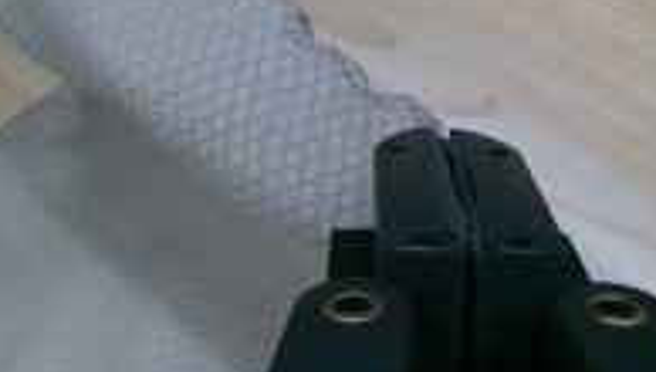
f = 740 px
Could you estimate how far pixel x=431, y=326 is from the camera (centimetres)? 7.9 cm
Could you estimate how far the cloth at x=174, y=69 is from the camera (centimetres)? 11.7 cm
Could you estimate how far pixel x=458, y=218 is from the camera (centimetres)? 8.4 cm
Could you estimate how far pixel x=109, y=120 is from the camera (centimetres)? 19.1 cm
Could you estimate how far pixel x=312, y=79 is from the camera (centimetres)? 11.6 cm
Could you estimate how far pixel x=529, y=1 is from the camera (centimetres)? 19.5 cm
